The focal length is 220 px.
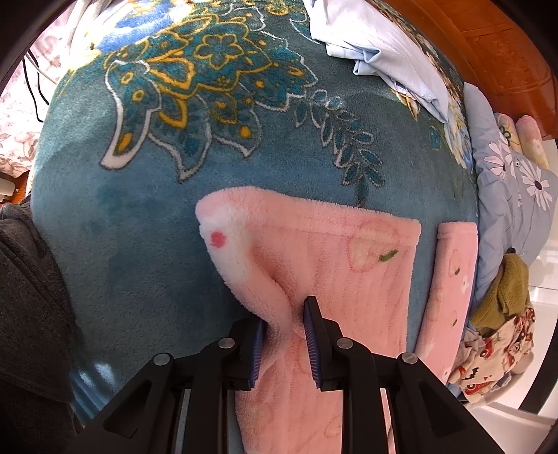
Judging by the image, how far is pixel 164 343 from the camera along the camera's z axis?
0.335 feet

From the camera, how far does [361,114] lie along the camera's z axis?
0.155 metres

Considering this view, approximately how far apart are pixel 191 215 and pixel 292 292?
0.228 ft

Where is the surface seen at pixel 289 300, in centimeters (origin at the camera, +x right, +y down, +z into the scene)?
(0.4, 2.9, 11.4)

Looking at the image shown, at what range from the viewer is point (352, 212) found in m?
0.132

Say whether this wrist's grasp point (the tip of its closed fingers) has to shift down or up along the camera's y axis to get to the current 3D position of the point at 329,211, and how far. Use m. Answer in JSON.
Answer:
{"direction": "up", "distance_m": 0.055}

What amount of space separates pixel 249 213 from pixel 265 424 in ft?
0.496

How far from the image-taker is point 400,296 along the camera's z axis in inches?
6.68

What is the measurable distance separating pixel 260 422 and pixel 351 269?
0.132 meters

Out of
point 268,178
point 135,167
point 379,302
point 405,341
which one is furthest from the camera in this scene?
point 405,341

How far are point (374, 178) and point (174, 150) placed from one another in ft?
0.493

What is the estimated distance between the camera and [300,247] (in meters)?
0.117

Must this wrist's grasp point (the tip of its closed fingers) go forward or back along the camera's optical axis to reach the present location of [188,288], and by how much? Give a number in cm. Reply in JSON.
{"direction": "back", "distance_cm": 2.3}

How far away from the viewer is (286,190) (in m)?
0.128

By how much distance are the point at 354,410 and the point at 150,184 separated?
0.423 feet

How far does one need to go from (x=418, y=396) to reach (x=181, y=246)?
4.84 inches

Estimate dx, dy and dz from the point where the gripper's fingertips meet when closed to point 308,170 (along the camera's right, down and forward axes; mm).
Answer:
(17, -84, 4)

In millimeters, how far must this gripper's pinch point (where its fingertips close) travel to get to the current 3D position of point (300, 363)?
47

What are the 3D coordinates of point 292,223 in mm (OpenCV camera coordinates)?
(5, -12, 111)

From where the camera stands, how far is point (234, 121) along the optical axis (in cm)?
11.0

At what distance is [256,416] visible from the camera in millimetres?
117

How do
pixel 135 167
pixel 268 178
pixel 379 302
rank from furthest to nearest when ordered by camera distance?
1. pixel 379 302
2. pixel 268 178
3. pixel 135 167

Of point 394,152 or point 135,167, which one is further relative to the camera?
point 394,152

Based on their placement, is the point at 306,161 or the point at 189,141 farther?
the point at 306,161

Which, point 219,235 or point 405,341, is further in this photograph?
point 405,341

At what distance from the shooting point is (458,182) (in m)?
0.261

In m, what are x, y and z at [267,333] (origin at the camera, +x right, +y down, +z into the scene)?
(-0.007, 0.045, 0.103)
